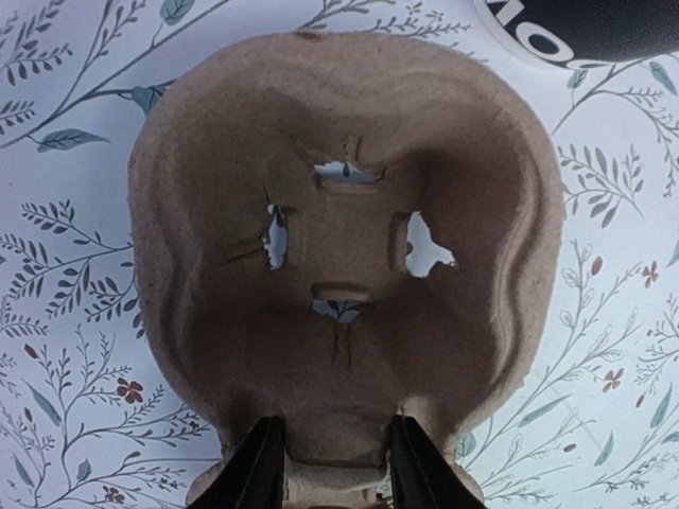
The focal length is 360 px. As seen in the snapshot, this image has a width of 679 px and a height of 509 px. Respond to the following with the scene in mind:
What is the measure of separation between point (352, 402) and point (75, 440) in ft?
0.550

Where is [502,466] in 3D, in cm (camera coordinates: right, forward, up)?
(8.1, 14.2, -10.6)

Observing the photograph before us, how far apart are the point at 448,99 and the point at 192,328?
0.082 metres

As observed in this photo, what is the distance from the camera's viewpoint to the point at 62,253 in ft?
0.406

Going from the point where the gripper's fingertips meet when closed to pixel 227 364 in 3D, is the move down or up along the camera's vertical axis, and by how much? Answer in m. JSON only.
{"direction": "up", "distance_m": 0.020}

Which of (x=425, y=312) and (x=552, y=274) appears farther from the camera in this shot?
(x=425, y=312)

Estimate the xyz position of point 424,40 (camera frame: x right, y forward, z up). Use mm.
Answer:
(31, 109, 73)

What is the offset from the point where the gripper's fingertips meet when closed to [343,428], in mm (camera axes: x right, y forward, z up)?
(1, -7, 5)

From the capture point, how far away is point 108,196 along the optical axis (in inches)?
4.71

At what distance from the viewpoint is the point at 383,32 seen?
109 millimetres

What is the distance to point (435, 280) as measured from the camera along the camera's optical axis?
0.364 ft

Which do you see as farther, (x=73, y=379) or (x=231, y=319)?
(x=73, y=379)

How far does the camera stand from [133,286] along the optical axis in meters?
0.126

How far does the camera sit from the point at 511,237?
78mm

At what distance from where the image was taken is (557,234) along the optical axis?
3.00 inches

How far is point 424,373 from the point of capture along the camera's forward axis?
100mm

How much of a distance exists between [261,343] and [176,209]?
50mm

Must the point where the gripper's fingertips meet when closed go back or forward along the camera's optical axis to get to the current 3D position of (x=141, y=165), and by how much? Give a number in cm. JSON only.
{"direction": "back", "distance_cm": 2.0}

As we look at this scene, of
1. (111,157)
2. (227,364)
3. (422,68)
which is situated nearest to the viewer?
(422,68)

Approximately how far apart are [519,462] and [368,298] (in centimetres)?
12.1

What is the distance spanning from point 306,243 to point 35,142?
0.423 ft

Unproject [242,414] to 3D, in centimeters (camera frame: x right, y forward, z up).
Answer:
(-2.5, 8.9, -4.4)

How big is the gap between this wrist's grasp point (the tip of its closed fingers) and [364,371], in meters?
0.020

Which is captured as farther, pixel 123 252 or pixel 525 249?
pixel 123 252

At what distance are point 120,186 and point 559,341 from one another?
18.7 cm

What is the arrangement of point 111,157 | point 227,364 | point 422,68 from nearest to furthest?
point 422,68
point 227,364
point 111,157

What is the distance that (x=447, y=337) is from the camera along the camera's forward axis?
0.331 feet
